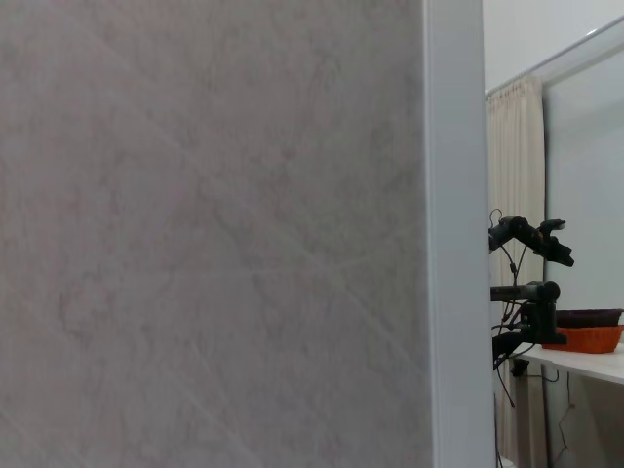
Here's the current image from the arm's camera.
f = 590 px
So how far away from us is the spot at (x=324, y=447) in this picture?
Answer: roughly 0.513 m
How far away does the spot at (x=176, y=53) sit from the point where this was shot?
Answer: roughly 0.513 m
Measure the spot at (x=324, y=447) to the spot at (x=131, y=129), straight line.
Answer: roughly 0.317 m
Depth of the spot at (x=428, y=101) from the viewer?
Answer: roughly 0.548 m
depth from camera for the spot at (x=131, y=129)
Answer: roughly 0.500 m
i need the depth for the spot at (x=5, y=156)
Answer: roughly 0.479 m
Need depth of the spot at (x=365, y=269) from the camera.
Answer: roughly 0.531 m
